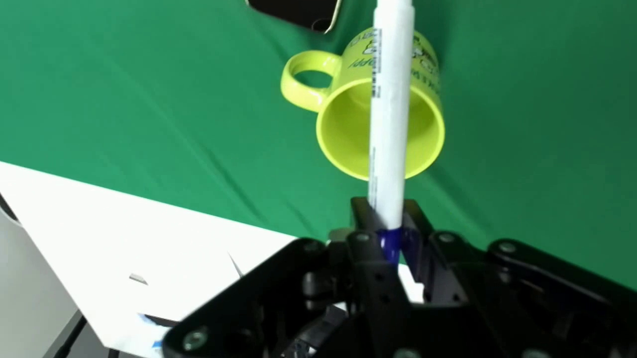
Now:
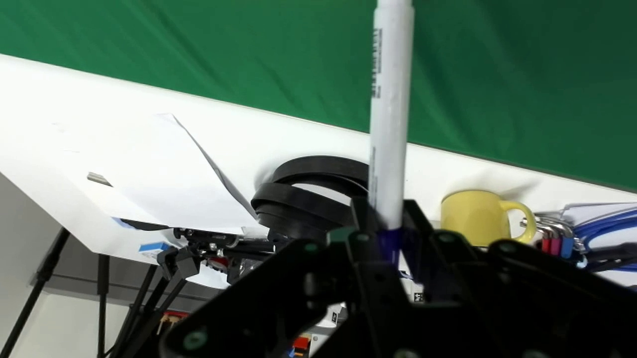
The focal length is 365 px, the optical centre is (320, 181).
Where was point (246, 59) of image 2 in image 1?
[281, 203]
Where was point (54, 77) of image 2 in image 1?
[132, 202]
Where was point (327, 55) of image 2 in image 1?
[338, 205]
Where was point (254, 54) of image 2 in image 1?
[286, 201]
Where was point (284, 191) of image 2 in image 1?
hidden
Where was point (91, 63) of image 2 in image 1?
[167, 198]
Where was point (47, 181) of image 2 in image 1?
[91, 278]
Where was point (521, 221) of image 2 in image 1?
hidden
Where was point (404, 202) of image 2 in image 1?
on the gripper
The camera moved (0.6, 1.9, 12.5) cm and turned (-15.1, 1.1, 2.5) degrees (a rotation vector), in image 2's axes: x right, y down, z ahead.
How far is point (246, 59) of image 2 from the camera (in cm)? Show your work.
In image 1: (281, 203)
Lens distortion: small
With the camera's turn undone = (281, 203) rotated by (15.1, -1.1, -2.5) degrees = (272, 108)
Disparity in y = 108 - 59 = 49 px
Pixels from centre = 108 - 181 = -73 px
Depth = (focal length × move down - pixels from centre × move ahead) / disparity = (365 × 1.9 - (-73) × 12.5) / 49 = (693.5 - (-912.5)) / 49 = 1606 / 49 = 32.8 cm
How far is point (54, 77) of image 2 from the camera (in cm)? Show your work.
In image 1: (132, 202)
Lens distortion: small
With the camera's turn undone = (132, 202) rotated by (15.1, -1.1, -2.5) degrees = (119, 113)
Disparity in x = 119 - 54 = 65 px
Pixels from centre = 119 - 320 = -201 px
Depth = (focal length × move right - pixels from centre × move ahead) / disparity = (365 × 0.6 - (-201) × 12.5) / 65 = (219 - (-2512.5)) / 65 = 2731.5 / 65 = 42.0 cm
